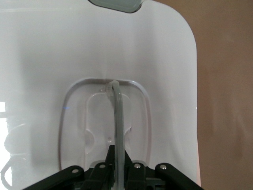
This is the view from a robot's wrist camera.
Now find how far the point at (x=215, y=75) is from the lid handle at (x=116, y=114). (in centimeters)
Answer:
It comes to 41.8 centimeters.
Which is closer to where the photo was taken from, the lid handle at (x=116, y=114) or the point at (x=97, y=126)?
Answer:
The lid handle at (x=116, y=114), I think.
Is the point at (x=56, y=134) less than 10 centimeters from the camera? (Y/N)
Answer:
N
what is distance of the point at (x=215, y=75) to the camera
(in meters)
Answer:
It's about 0.436 meters away.
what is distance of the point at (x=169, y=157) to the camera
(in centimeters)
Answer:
About 16.9 centimeters.
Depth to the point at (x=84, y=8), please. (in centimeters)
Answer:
Maybe 15.1 centimeters.
